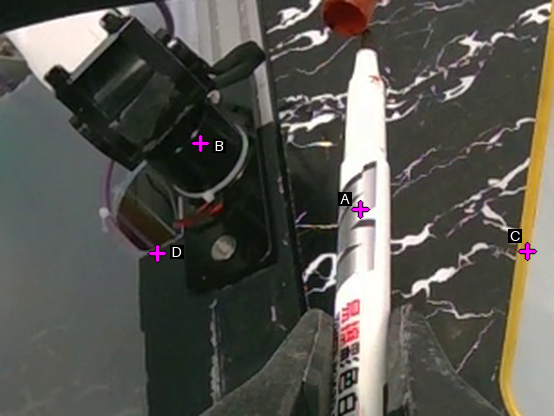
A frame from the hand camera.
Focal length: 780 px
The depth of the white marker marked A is 15.0 centimeters.
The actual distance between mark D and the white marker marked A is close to 45.7 centimeters.
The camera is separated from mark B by 53.9 centimeters.
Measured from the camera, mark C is 31.5 centimeters away.
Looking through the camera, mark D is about 59.4 centimeters away.
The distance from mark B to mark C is 27.9 centimeters.
